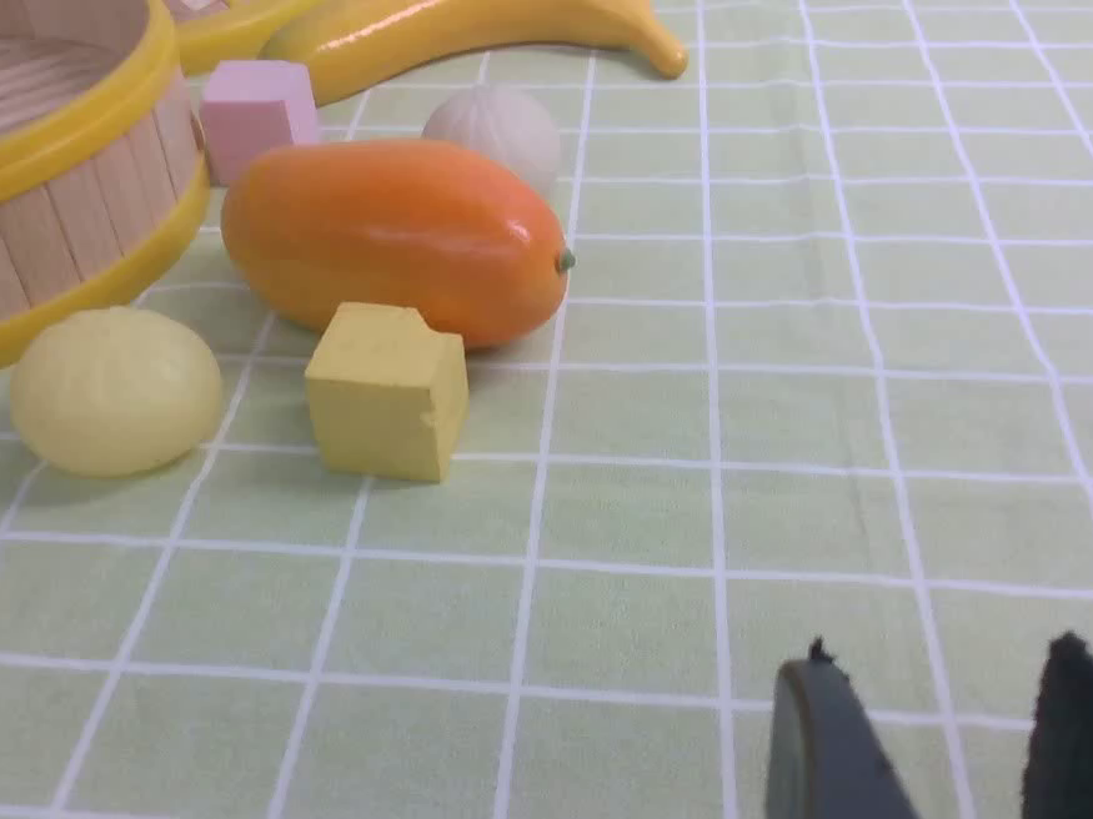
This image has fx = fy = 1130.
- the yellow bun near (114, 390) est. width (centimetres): 5.7
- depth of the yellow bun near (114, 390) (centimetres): 30.6
